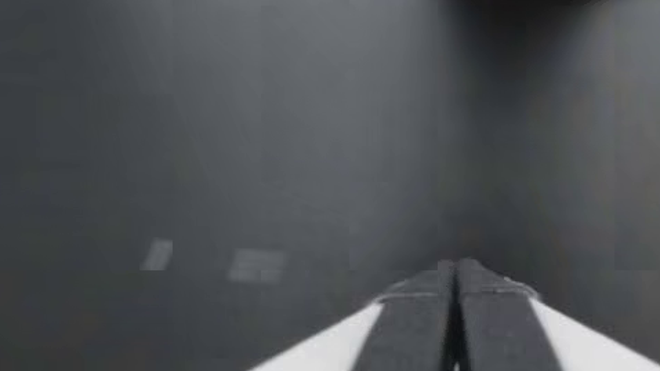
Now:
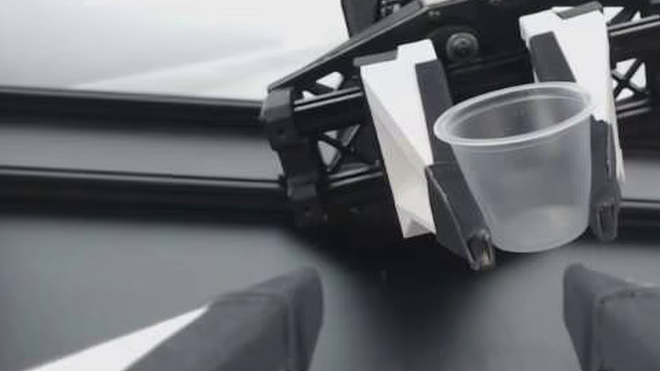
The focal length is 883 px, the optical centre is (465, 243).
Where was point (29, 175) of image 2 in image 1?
out of view
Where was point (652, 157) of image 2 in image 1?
out of view
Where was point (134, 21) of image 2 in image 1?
out of view
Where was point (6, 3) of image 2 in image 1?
out of view
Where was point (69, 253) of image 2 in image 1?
out of view
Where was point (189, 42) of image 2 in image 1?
out of view
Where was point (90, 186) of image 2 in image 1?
out of view
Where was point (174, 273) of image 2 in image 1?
out of view
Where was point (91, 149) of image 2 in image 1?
out of view
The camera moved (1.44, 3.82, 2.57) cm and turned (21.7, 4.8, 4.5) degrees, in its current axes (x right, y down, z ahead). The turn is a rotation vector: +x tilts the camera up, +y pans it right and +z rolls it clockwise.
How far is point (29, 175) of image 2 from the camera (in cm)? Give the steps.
Match in image 1: out of view, so can't triangulate
Depth ≈ 61.8 cm
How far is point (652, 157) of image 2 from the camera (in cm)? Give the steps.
Match in image 1: out of view, so can't triangulate
Depth ≈ 75.6 cm
